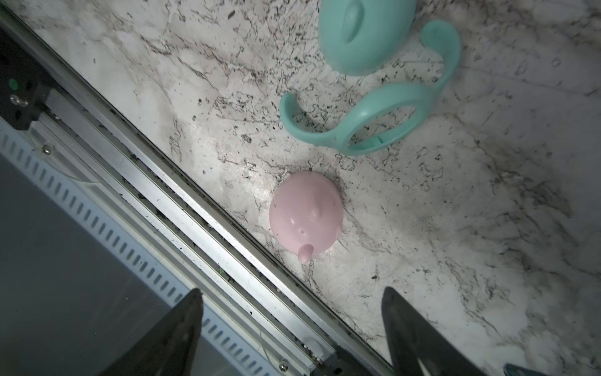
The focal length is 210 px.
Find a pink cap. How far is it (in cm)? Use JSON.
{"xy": [306, 216], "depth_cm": 15.9}
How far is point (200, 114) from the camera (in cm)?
20.6
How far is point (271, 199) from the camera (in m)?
0.21
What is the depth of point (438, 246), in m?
0.20
